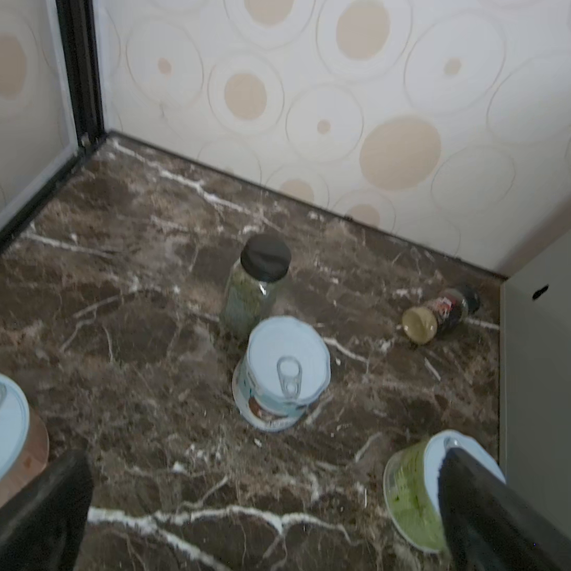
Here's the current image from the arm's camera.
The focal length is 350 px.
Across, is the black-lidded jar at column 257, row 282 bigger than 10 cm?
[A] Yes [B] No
B

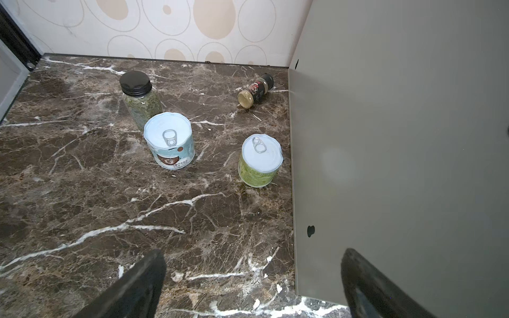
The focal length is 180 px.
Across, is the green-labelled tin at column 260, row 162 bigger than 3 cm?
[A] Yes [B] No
A

